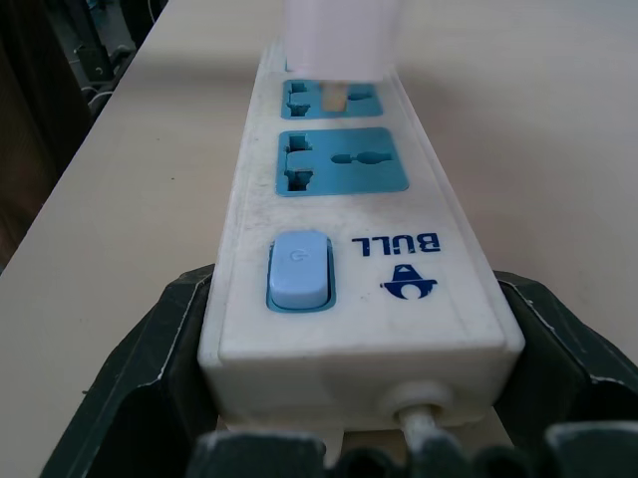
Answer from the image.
Between point x=14, y=274 and the power strip at pixel x=345, y=248, which is further from where the shot was taken? Answer: Point x=14, y=274
What's the z-distance of point x=306, y=265 from the camera? Answer: Approximately 7.3 centimeters
Which sits further from the lens, point x=480, y=333 or point x=314, y=97? Answer: Point x=314, y=97
